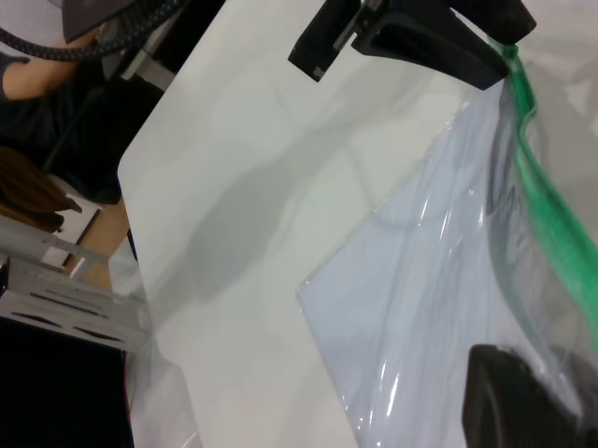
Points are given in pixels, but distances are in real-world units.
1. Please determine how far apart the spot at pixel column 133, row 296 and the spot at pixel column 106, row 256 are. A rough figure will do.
303 mm.
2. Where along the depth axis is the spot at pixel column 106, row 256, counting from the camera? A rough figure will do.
1711 mm.
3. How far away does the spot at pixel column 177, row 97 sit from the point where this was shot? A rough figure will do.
804 mm.
